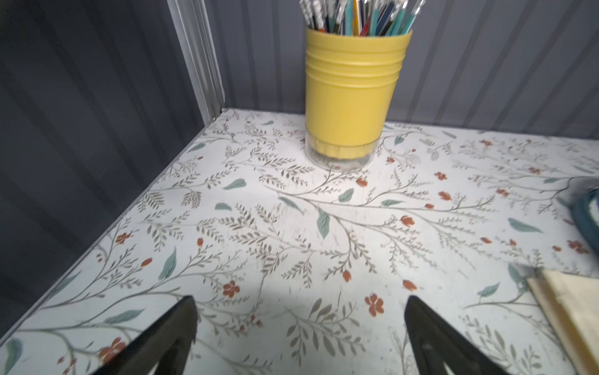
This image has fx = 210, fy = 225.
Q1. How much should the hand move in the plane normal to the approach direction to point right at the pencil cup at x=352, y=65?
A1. 5.1 centimeters to the right and 9.3 centimeters up

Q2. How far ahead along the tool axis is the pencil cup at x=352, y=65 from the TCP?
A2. 16.8 centimeters

